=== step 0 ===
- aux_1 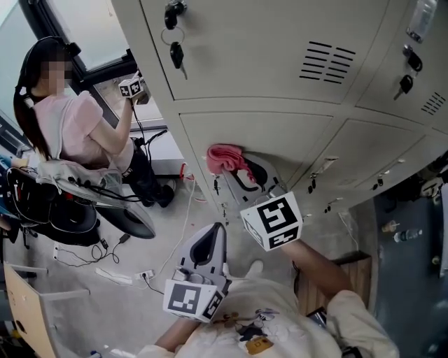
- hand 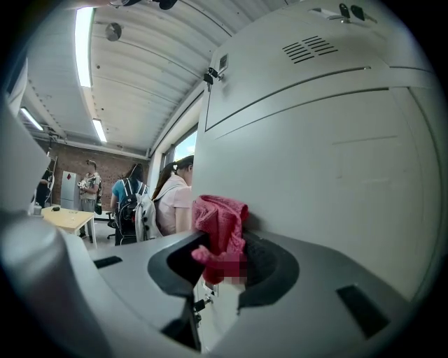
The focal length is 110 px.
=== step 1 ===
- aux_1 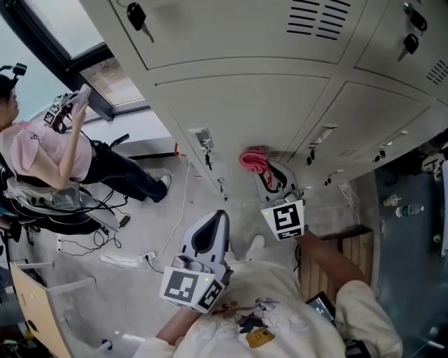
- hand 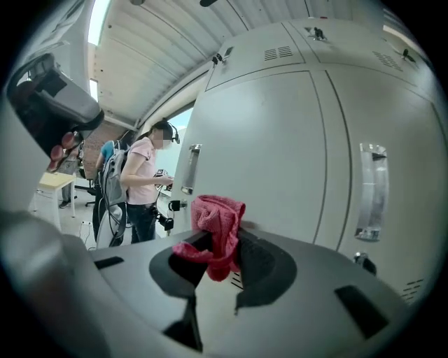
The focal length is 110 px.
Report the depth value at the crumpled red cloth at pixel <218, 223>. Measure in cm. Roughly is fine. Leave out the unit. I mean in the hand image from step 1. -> 9
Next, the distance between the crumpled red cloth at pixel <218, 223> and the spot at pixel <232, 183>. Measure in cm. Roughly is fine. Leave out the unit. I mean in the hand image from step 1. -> 7
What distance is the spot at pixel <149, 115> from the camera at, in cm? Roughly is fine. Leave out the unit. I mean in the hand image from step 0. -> 157
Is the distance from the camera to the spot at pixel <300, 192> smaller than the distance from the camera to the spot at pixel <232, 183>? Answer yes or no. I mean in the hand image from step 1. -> Yes
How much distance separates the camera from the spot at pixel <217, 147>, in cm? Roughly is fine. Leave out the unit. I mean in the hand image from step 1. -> 18
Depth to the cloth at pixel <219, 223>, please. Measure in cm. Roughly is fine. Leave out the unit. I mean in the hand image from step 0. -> 9
